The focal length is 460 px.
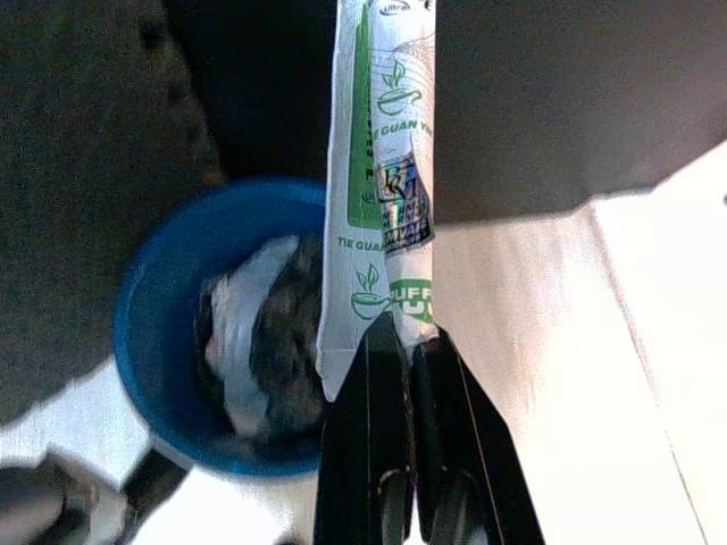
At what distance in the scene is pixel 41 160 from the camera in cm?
28.6

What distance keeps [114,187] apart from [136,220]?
2.34 inches

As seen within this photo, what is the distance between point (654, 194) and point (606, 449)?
17.32 inches

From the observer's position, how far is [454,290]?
71.0cm

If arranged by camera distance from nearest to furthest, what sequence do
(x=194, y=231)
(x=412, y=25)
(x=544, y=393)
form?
(x=412, y=25) < (x=194, y=231) < (x=544, y=393)

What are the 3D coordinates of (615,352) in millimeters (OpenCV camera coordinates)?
(388, 127, 707)

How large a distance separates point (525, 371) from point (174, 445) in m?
0.489

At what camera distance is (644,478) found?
654 millimetres

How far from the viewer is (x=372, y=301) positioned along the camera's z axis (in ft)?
0.398

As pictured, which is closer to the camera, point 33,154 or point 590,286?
point 33,154

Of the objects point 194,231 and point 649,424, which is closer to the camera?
point 194,231

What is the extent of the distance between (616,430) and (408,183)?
0.719m

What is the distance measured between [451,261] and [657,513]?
449mm

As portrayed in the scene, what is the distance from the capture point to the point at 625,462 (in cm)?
65.8

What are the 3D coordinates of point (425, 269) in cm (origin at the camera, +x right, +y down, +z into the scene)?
(1.3, 0.0, 9.6)

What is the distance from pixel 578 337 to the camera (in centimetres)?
70.8

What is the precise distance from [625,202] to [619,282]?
146mm

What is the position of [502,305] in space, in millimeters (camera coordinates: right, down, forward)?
(216, 56, 711)

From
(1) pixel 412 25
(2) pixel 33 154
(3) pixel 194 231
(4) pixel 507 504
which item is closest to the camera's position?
(4) pixel 507 504

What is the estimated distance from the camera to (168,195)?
0.406 meters

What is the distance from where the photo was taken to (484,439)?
0.233ft

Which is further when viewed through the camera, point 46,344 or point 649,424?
point 649,424

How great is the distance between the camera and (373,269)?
0.405ft
